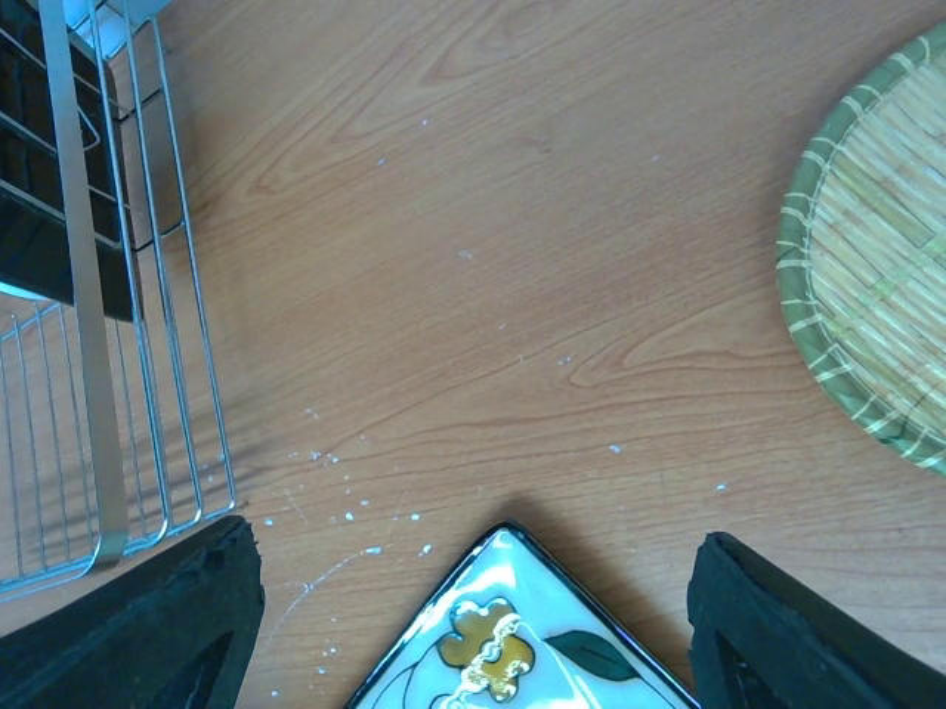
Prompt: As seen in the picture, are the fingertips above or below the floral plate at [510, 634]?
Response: The fingertips appear above the floral plate at [510, 634] in the picture.

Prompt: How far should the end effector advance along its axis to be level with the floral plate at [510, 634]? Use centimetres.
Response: 10.9 centimetres from the fingertips.

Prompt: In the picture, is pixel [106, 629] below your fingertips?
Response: Yes.

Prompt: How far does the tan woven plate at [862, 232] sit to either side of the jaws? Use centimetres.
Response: Looks like 14.6 centimetres to the right.

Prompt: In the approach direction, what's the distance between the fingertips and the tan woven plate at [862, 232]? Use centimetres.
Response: 14.8 centimetres ahead.

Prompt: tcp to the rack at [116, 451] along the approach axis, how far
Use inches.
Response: About 5.8 inches, forward only.

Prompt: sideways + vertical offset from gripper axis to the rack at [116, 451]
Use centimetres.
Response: Move the gripper 17.3 centimetres to the left and 9.5 centimetres down.

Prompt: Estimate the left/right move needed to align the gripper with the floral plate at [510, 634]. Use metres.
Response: 0.015 metres to the right, more or less.

